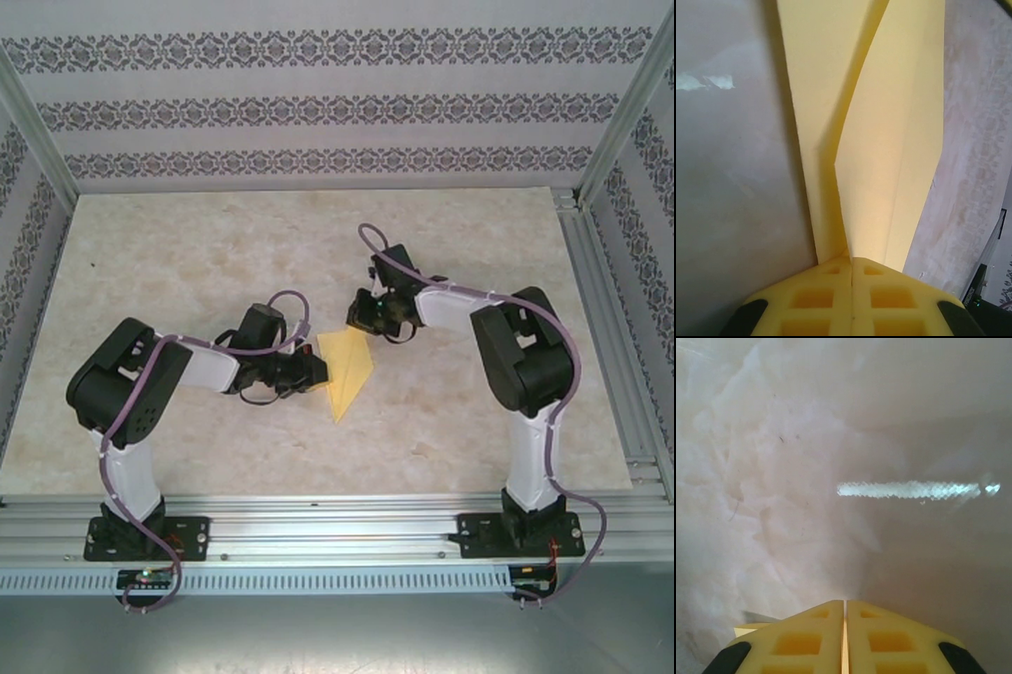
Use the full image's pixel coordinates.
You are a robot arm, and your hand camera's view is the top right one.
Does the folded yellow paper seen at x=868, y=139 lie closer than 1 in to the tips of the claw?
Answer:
No.
